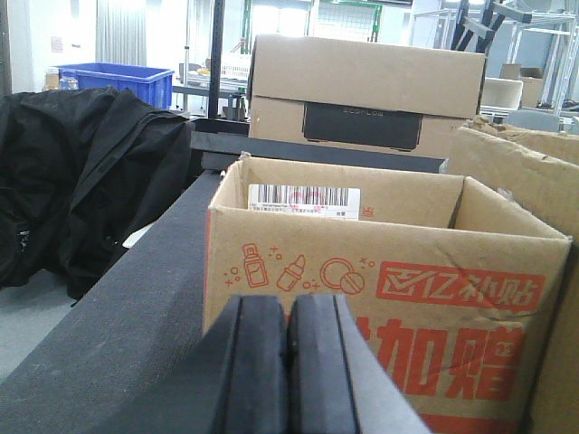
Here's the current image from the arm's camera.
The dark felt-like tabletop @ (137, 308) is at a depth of 42.1 cm.
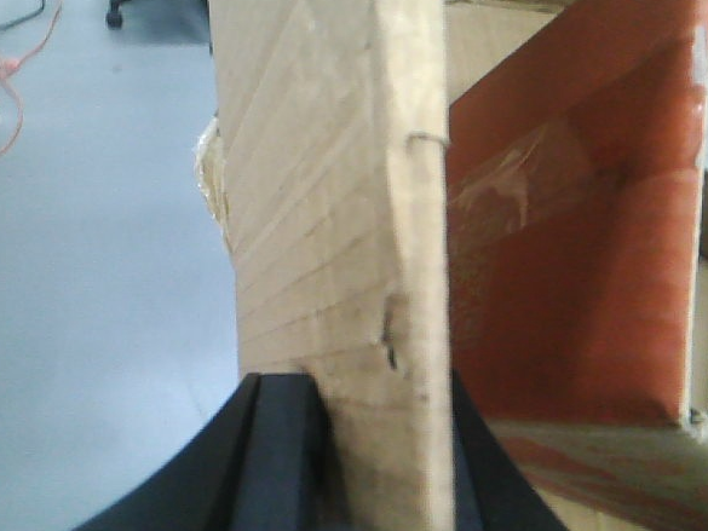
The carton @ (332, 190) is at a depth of 10.2 cm.
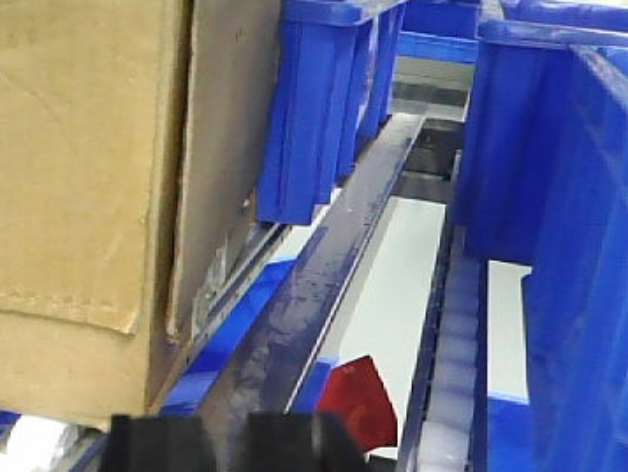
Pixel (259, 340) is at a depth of 46.9 cm.
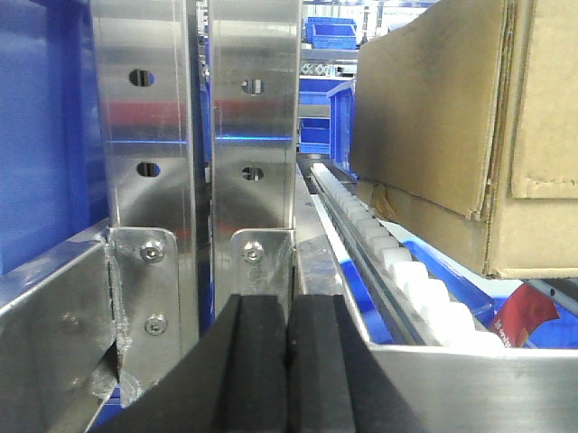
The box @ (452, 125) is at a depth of 32.3 cm.
